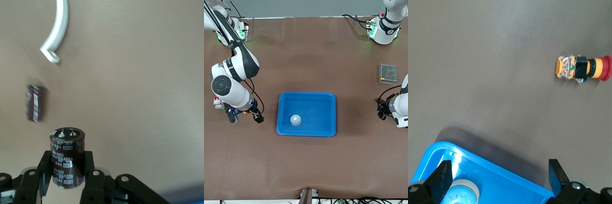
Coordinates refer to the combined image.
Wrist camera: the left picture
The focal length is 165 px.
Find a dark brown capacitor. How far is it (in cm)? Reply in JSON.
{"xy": [67, 160], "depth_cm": 13.0}
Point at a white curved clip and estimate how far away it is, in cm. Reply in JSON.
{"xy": [58, 32], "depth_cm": 24.0}
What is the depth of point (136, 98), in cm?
26.5
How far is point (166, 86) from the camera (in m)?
0.249
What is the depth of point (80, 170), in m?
0.138
